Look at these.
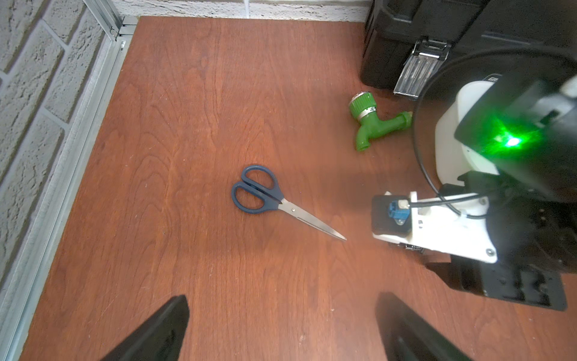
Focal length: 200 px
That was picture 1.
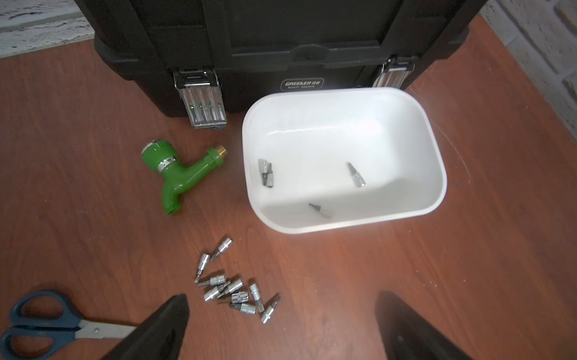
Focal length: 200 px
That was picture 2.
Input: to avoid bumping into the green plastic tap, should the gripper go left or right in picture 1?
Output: left
